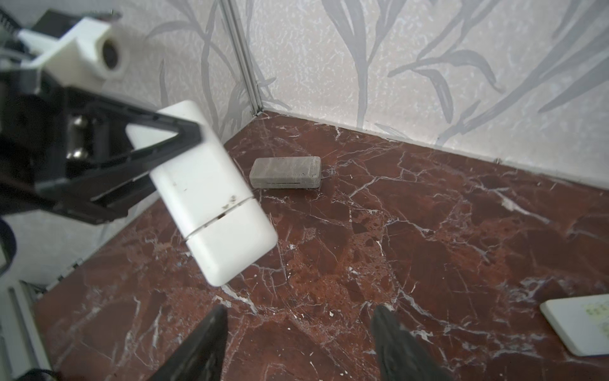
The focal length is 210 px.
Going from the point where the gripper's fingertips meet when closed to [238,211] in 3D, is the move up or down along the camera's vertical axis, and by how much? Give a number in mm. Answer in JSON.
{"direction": "up", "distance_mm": 37}

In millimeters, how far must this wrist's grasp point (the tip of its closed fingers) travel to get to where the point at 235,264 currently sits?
66

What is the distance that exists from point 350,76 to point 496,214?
0.420 m

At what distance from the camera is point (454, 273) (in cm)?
32.5

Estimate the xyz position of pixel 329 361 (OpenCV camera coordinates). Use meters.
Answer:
(0.043, 0.208, 0.280)

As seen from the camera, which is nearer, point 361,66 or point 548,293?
point 548,293

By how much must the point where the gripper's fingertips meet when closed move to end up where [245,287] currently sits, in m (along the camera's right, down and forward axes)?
(-0.085, 0.100, 0.267)

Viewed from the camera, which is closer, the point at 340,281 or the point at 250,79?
the point at 340,281

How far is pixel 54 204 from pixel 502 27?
603 mm

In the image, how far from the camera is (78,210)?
14.1 centimetres

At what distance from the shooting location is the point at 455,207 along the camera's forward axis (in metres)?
0.395

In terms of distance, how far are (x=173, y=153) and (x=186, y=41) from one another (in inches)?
22.51

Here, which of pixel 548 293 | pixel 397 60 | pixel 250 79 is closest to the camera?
pixel 548 293

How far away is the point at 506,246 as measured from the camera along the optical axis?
33.7 centimetres

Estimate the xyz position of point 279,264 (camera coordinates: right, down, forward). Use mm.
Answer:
(-29, 119, 379)

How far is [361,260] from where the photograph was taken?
1.178ft

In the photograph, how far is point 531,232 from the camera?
34.5cm

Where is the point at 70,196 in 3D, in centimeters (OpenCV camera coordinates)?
(-13.1, 0.2, 12.5)

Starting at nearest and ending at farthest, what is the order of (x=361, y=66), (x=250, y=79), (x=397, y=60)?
(x=397, y=60) → (x=361, y=66) → (x=250, y=79)

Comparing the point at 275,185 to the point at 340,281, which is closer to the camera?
the point at 340,281

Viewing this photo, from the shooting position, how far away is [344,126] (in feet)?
2.038

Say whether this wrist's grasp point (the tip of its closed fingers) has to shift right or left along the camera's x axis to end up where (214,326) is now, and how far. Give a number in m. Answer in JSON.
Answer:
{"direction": "left", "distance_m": 0.032}

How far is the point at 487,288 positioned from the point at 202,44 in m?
0.793

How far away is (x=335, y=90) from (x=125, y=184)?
1.862 ft

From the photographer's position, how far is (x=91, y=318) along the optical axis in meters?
0.368

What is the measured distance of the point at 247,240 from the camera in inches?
5.87

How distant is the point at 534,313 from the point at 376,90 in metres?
0.478
